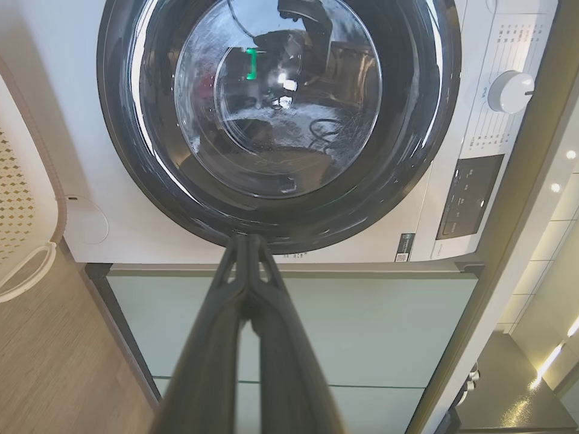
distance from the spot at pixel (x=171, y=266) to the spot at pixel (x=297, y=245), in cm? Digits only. 29.4
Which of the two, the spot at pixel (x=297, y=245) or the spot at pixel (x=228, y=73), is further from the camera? spot at pixel (x=297, y=245)
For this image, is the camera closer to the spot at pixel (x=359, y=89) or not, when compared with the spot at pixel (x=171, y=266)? yes
